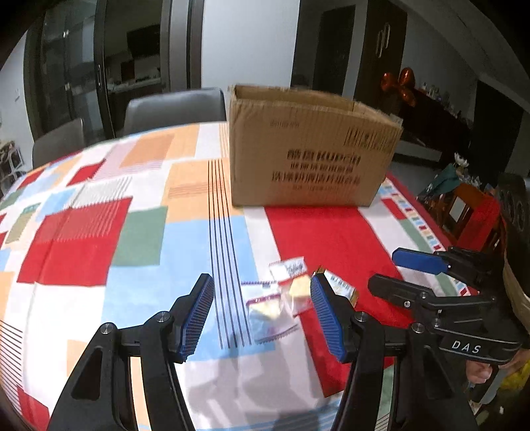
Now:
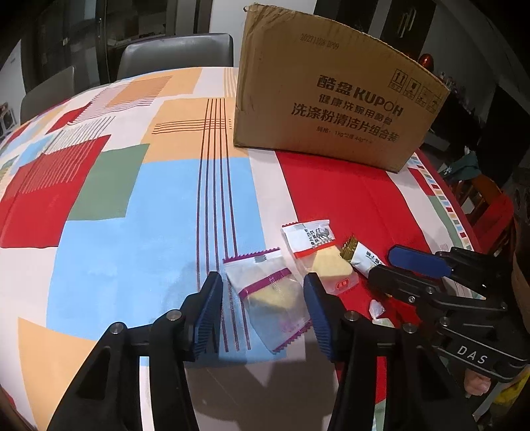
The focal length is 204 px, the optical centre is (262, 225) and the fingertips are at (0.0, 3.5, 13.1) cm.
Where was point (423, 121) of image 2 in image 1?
[382, 161]
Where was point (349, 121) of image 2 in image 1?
[317, 177]
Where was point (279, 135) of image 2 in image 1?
[265, 196]
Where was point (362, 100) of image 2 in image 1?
[324, 160]
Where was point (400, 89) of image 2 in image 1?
[355, 143]
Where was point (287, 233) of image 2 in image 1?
[272, 269]
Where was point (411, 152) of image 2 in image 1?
[376, 187]
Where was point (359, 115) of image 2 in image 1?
[324, 171]
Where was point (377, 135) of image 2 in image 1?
[342, 182]
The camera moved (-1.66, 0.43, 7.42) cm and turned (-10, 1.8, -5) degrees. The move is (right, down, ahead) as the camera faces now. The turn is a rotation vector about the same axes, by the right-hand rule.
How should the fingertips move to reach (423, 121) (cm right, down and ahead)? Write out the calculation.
Same point in image 1: (382, 161)
Lens distortion: too large to triangulate
Depth by eye ≈ 16.1 cm
Right of the camera ≈ 19.1 cm
Down from the camera ≈ -12.3 cm
From the fingertips = (right, down, depth) − fingertips = (19.1, -12.3, 16.1) − (0.0, 3.5, 13.1) = (19.1, -15.8, 3.0) cm
Between the fingers? no
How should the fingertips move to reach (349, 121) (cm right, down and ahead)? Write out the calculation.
Same point in image 1: (317, 177)
Lens distortion: too large to triangulate
Depth by eye ≈ 17.8 cm
Right of the camera ≈ 9.0 cm
Down from the camera ≈ -10.7 cm
From the fingertips = (right, down, depth) − fingertips = (9.0, -10.7, 17.8) − (0.0, 3.5, 13.1) = (9.0, -14.2, 4.7) cm
Between the fingers? no
